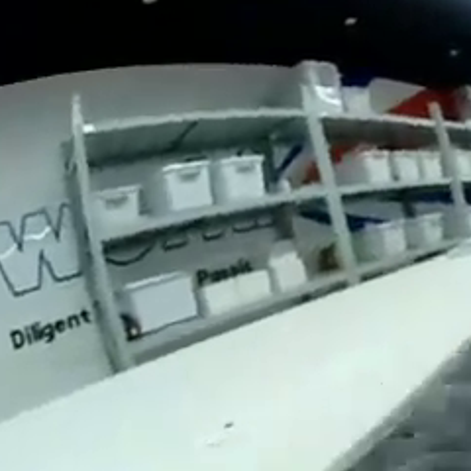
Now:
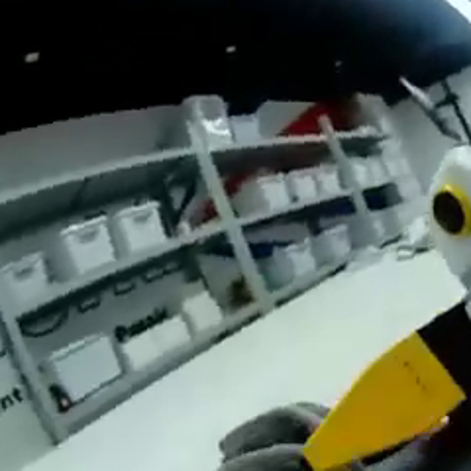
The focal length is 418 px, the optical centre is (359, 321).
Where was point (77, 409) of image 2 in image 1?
[146, 340]
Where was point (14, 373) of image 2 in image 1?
[87, 296]
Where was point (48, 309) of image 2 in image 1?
[134, 239]
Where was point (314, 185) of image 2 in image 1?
[417, 168]
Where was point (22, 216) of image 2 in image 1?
[120, 149]
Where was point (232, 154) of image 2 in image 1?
[342, 122]
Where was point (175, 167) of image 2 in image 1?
[283, 126]
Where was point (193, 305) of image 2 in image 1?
[279, 262]
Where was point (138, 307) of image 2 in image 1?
[223, 254]
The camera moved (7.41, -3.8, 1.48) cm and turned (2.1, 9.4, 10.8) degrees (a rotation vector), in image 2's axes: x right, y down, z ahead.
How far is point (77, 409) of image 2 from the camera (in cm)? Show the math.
Same point in image 1: (146, 340)
Lens distortion: too large to triangulate
Depth by eye ≈ 167.1 cm
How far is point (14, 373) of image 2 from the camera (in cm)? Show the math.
Same point in image 1: (87, 296)
Lens distortion: too large to triangulate
Depth by eye ≈ 177.7 cm
